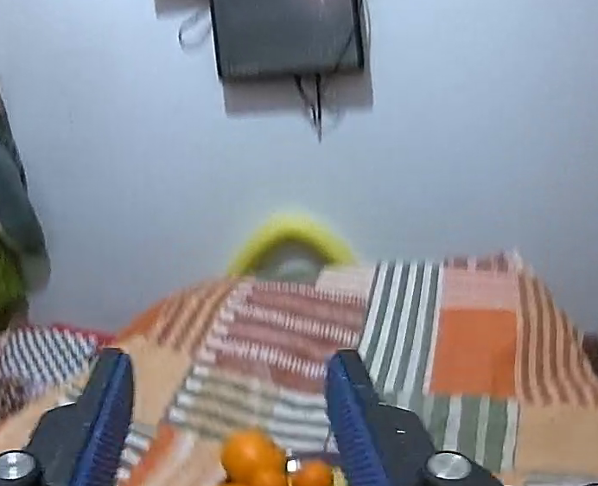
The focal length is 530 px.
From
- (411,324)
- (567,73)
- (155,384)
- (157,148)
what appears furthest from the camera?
(157,148)

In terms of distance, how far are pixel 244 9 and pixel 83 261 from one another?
0.985 metres

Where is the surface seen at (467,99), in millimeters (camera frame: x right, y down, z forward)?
(456, -375, 1345)

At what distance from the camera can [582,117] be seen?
51.09 inches

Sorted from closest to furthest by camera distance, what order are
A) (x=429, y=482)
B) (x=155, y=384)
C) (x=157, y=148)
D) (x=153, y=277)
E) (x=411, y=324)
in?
(x=429, y=482), (x=155, y=384), (x=411, y=324), (x=157, y=148), (x=153, y=277)

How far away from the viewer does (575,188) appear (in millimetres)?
1361

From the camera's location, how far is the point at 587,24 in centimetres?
121.4

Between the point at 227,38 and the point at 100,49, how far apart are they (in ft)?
1.445

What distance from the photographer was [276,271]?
156.4 cm

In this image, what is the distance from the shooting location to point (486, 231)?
56.94 inches

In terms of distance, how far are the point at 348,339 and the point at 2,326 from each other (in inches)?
56.55

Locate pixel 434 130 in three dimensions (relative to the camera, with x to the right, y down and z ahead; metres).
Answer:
(0.368, -0.299, 1.386)

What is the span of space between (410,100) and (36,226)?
4.003 feet

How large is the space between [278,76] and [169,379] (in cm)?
99.1

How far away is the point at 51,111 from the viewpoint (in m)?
1.550

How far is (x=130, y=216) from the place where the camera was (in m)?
1.618

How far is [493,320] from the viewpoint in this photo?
0.717 meters

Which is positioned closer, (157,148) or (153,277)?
(157,148)

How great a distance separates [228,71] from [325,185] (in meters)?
0.410

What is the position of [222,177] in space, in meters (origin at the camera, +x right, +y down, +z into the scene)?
(-0.220, -0.189, 1.529)

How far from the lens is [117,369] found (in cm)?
10.6

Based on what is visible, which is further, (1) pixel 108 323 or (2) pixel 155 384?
(1) pixel 108 323

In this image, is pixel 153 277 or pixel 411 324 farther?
pixel 153 277
